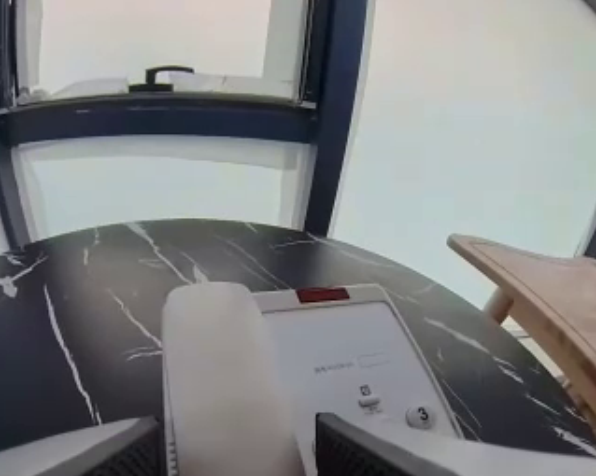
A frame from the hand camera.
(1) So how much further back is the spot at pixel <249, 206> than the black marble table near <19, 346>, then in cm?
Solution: 69.1
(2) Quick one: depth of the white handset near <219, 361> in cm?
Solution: 9.3
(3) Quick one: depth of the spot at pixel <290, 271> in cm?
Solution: 36.3
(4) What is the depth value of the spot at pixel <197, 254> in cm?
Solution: 36.2
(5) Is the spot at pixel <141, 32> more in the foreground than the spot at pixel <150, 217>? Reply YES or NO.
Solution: YES.
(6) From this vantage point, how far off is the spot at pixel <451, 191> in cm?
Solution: 97.7
